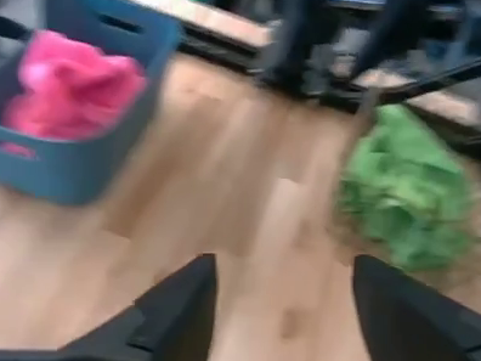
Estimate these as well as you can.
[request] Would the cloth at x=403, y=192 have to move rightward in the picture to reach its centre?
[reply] no
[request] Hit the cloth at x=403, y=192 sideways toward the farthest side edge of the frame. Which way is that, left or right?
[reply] left
